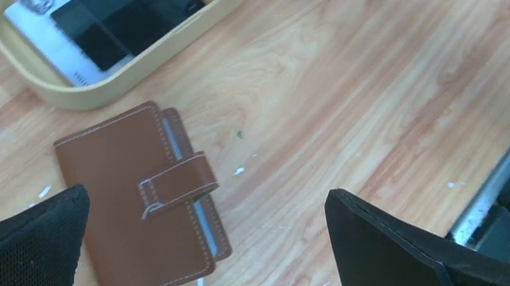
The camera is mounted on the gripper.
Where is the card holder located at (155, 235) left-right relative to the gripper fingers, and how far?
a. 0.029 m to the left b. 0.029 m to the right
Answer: a. 0.029 m to the left
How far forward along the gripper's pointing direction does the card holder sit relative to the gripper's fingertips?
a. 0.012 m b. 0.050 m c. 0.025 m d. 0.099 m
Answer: c. 0.025 m
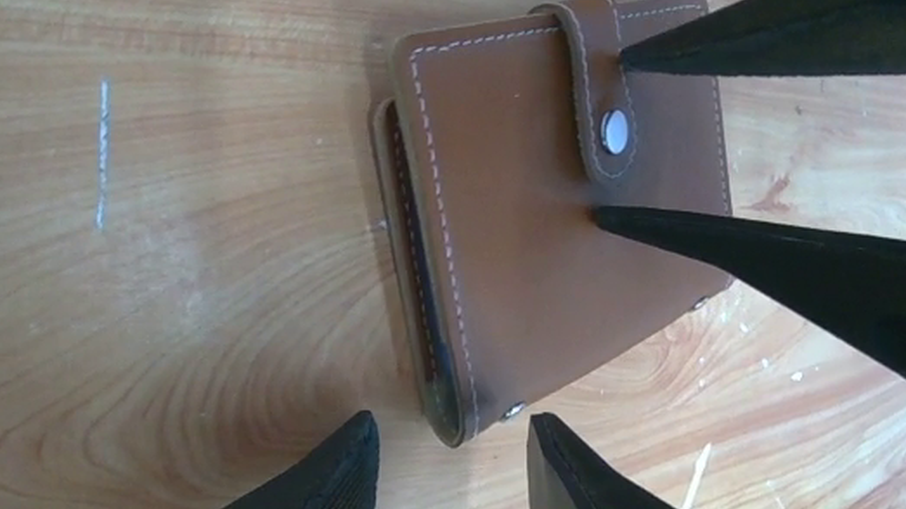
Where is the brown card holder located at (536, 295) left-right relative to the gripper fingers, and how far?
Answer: 0.018 m to the right
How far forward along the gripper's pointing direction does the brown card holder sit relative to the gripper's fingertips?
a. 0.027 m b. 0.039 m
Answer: a. 0.027 m
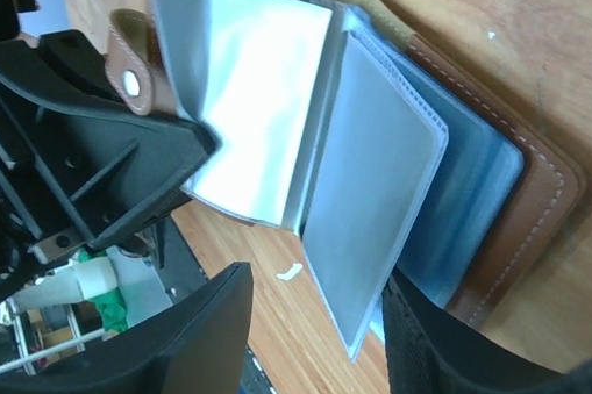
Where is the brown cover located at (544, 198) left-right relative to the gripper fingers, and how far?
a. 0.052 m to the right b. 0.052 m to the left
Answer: a. 0.052 m to the right
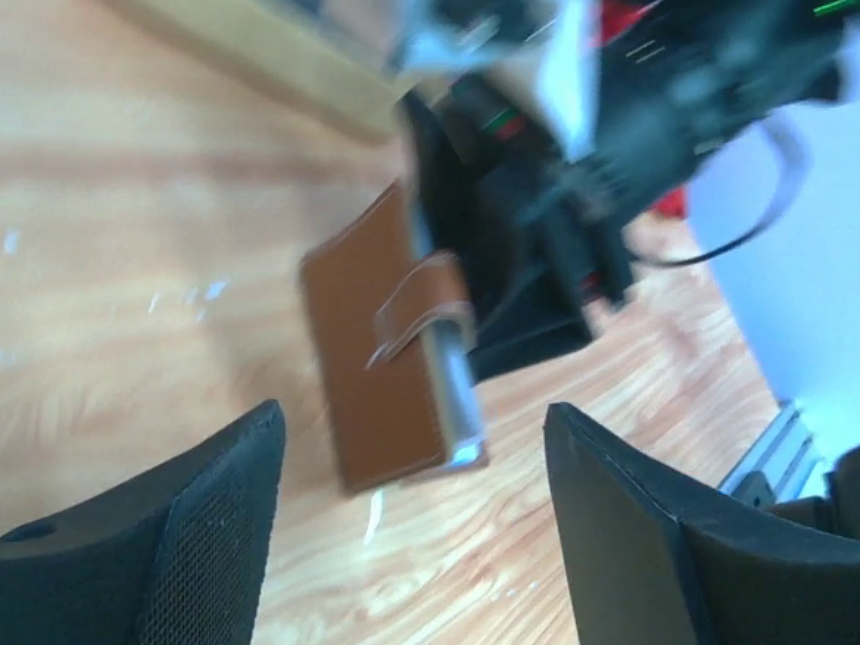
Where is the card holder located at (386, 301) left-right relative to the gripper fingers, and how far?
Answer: 0.014 m to the left
